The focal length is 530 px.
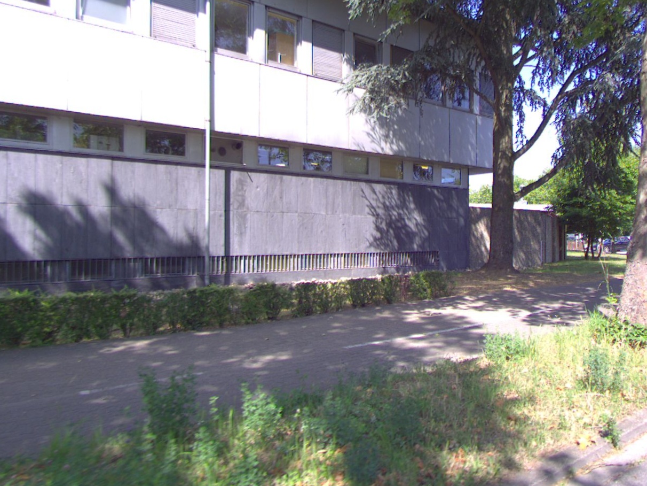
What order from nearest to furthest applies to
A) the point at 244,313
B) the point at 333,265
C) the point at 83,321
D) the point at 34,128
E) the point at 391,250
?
the point at 83,321 → the point at 244,313 → the point at 34,128 → the point at 333,265 → the point at 391,250

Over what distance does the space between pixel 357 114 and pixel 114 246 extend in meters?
7.70

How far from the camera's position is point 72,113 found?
38.3 feet

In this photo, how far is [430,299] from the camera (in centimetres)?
1076

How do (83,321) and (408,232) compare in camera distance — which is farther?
(408,232)

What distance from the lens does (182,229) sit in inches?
524

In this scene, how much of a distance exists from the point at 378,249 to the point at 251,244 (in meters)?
4.57

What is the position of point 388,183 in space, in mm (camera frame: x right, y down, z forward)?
(2154, -1884, 17247)

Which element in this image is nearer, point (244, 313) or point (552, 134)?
point (244, 313)

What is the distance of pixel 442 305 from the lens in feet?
33.4

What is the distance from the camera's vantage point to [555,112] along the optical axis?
14069mm

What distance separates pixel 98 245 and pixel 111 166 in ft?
5.71

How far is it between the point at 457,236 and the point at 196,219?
32.6 feet

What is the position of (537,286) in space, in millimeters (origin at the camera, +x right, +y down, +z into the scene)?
(5534, 1084, 13353)

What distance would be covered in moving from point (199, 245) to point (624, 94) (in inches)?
469

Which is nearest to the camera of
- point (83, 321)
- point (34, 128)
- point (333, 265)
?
point (83, 321)

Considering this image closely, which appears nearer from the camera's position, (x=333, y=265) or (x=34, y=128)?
(x=34, y=128)

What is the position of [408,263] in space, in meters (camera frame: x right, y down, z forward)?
(2.91, 0.68, 17.82)

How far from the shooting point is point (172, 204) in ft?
43.1

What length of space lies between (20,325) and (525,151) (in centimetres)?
1416

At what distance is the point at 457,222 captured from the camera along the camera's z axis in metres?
19.2

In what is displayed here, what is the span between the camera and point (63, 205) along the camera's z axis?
11.8 metres

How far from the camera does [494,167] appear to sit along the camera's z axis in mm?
16567
